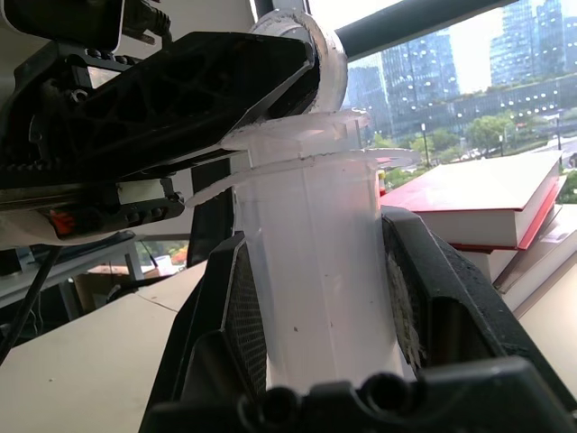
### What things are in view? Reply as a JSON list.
["black gripper jaws", "translucent plastic cylinder", "second black robotic gripper", "stack of books", "pale tabletop", "window", "trees", "tall buildings"]

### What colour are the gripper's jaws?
Black

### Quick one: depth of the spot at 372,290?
8.2 cm

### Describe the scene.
A black gripper holds a translucent, whitish plastic cylinder over a pale tabletop, while another black robotic gripper reaches in from the left. Books are stacked on the right beside a window. Trees and tall buildings can be seen outside.

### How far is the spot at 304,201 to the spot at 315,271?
1.6 cm

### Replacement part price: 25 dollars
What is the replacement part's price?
The replacement part costs 25 dollars.

